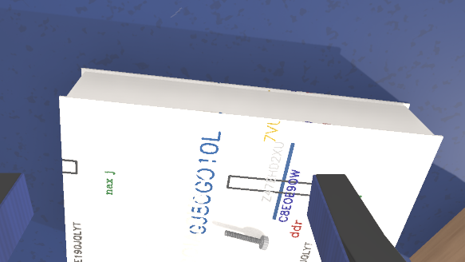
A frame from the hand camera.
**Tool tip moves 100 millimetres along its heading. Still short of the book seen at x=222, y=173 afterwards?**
no

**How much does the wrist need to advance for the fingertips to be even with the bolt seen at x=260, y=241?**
about 6.8 centimetres

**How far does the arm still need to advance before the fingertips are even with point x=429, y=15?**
about 10.8 centimetres

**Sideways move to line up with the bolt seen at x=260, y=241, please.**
right by 3.8 centimetres

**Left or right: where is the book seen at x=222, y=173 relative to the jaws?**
right

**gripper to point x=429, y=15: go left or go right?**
right

